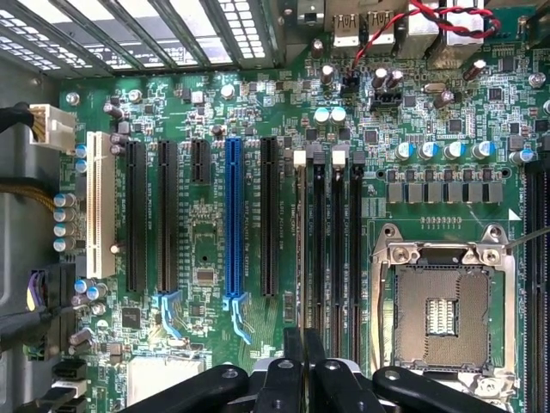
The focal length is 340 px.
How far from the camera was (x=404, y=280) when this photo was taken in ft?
0.62

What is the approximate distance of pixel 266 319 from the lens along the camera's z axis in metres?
0.20

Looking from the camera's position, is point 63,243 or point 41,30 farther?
point 63,243

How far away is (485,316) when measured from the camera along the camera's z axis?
0.605 feet

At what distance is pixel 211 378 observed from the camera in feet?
0.30

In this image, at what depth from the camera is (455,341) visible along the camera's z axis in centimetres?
18.6

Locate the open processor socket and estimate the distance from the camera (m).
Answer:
(443,314), 0.187 m

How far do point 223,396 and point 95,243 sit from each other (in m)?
0.15

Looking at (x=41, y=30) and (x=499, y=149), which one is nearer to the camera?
(x=41, y=30)

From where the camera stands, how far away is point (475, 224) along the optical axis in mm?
186

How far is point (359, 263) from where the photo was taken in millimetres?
191

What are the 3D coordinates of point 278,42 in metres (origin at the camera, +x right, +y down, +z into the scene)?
(0.002, -0.088, 0.177)

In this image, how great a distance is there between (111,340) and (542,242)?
0.842 feet

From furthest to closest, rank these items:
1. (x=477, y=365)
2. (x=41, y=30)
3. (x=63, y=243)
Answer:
(x=63, y=243), (x=477, y=365), (x=41, y=30)

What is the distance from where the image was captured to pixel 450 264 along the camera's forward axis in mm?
186

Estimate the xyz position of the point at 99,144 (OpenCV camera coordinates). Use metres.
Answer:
(-0.102, -0.038, 0.196)

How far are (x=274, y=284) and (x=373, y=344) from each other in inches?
2.58

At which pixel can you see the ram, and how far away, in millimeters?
[299,232], 197 millimeters

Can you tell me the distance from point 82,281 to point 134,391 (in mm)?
73
